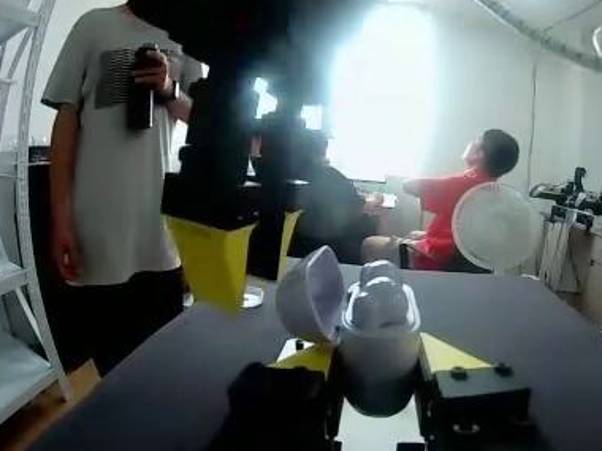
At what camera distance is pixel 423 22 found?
2.503 meters

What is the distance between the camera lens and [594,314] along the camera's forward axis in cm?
131.6

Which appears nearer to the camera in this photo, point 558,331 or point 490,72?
point 558,331

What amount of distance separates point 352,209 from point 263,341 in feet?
4.837

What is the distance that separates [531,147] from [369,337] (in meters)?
3.146

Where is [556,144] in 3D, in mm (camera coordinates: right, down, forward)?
(2182, -708, 2204)

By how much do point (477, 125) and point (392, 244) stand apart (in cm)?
167.0

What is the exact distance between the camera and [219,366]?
36.0 cm

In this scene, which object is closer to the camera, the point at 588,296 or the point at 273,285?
the point at 273,285

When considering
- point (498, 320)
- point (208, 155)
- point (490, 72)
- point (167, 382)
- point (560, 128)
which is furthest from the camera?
point (490, 72)

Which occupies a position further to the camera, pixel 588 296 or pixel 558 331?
pixel 588 296

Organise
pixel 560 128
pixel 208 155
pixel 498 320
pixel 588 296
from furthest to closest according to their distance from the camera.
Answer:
pixel 560 128 → pixel 588 296 → pixel 498 320 → pixel 208 155

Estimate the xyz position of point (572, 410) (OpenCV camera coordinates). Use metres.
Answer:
(0.268, 0.206, 0.222)

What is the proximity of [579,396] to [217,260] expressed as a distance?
0.401 meters

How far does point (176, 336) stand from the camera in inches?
16.43

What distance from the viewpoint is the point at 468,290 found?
604 mm

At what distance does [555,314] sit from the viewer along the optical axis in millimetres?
452

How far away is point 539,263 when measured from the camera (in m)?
2.132

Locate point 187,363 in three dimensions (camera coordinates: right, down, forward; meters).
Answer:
(-0.142, 0.161, 0.359)

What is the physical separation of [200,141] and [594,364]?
1.647 ft

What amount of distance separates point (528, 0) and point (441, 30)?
883 millimetres

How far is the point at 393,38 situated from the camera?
8.538 ft

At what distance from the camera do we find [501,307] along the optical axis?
0.503 m
